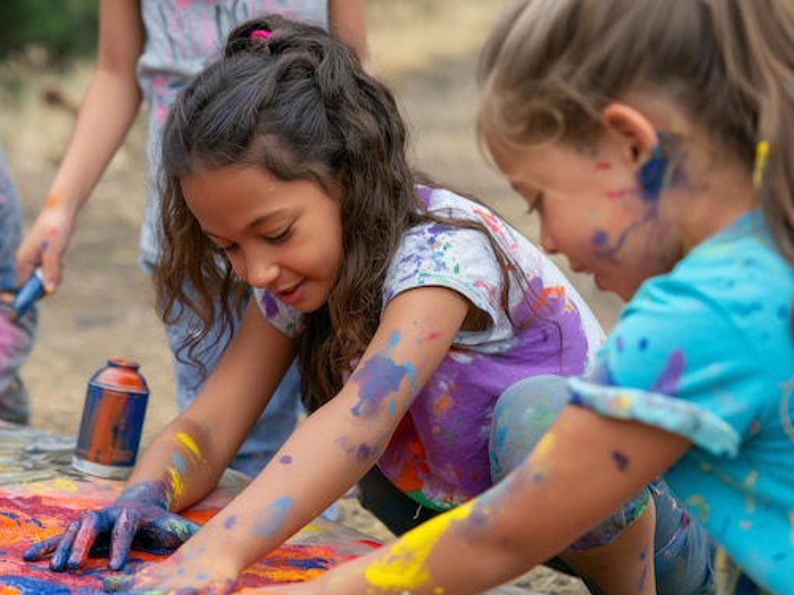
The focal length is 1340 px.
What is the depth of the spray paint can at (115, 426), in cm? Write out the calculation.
Edges: (126, 359), (101, 478)
Real size: about 27.2 cm
Size in the image = sqrt((126 - 101)^2 + (478 - 359)^2) = 122 px
Depth = focal length * real size / size in the image = 1340 * 27.2 / 122 = 298.8 cm
